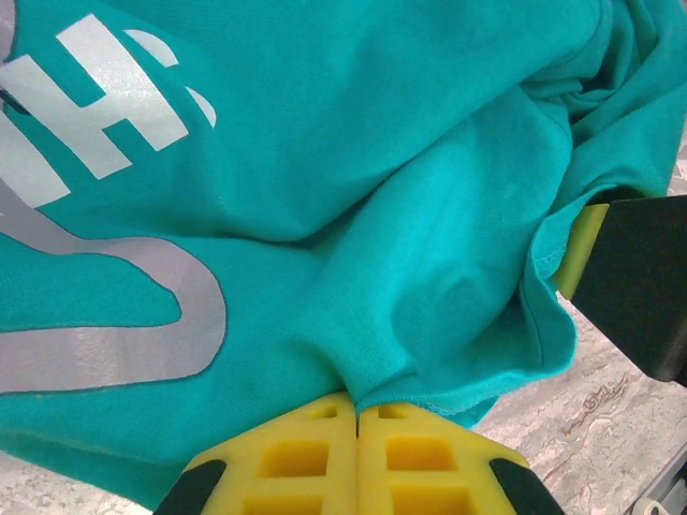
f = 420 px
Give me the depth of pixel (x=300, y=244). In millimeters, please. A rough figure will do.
131 mm.
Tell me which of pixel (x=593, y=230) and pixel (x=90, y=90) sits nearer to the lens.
Pixel (x=90, y=90).
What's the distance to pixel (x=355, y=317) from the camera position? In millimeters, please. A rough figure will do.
99 mm.
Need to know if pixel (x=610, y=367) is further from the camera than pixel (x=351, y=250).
Yes.
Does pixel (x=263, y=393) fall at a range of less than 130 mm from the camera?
Yes.
